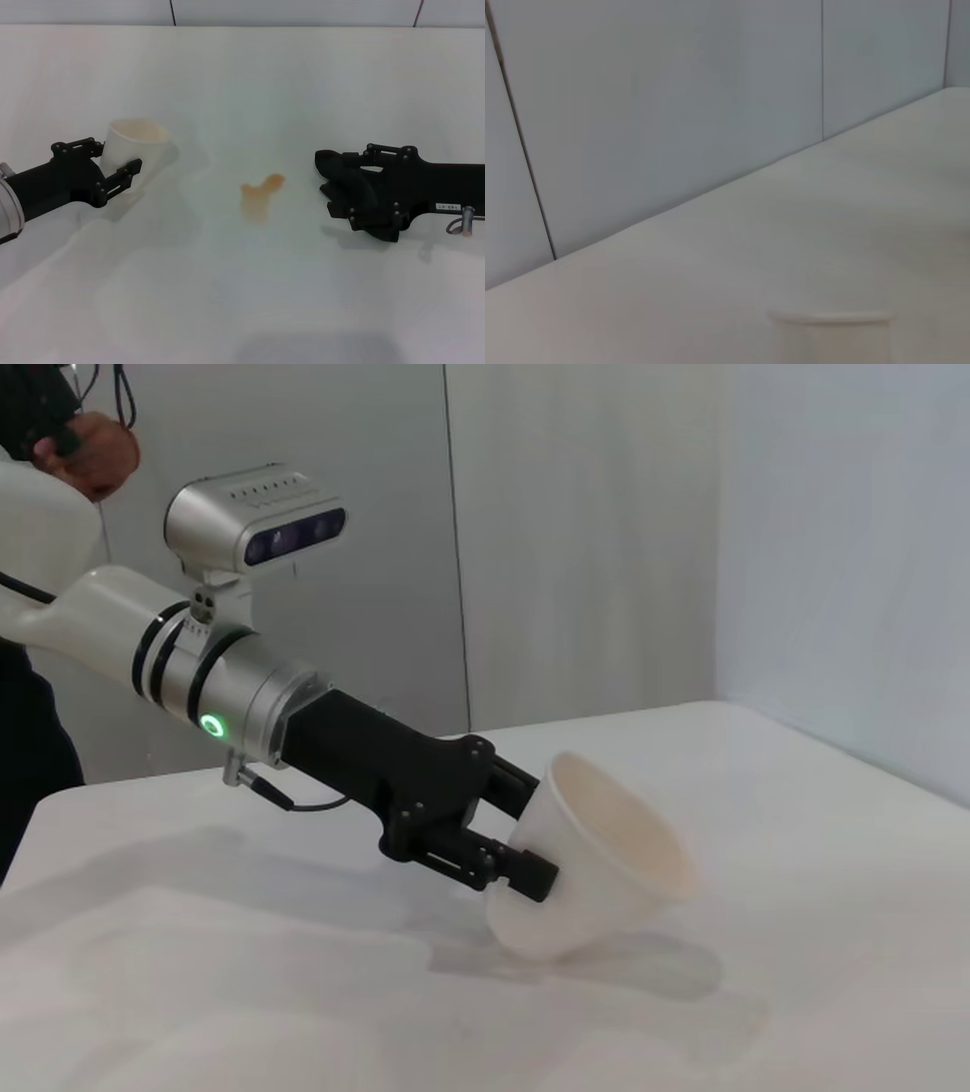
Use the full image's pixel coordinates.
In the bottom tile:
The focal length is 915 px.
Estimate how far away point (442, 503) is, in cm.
173.4
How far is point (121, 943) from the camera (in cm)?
47.4
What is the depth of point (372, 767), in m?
0.40
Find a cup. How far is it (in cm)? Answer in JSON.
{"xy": [597, 863], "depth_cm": 38.5}
